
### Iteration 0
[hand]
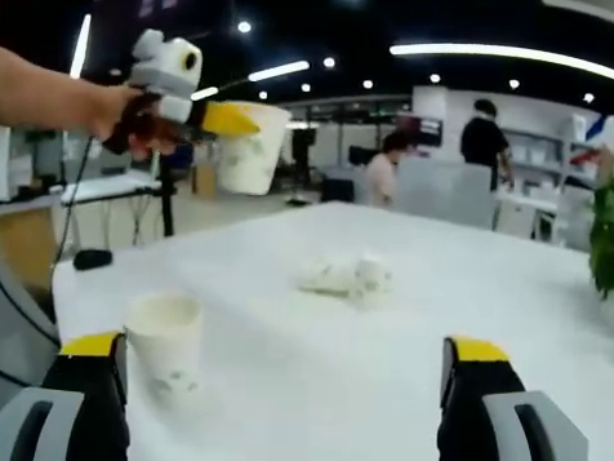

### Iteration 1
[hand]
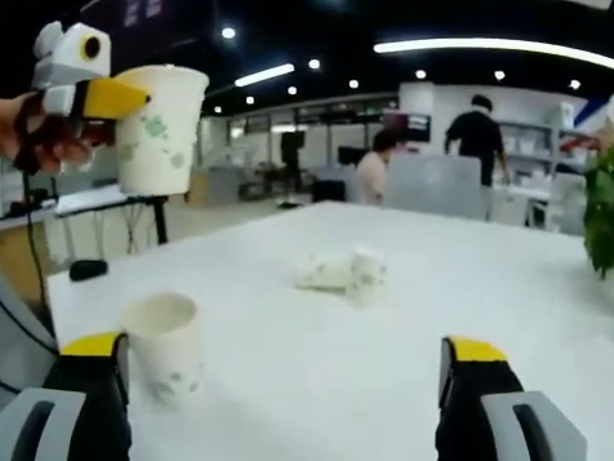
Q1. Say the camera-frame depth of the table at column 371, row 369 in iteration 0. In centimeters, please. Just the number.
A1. 28.1

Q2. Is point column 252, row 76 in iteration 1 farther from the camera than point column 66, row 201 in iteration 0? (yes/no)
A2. yes

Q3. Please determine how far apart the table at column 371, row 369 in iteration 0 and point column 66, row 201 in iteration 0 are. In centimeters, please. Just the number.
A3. 68.5

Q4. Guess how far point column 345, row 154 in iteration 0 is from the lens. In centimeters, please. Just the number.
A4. 512.2

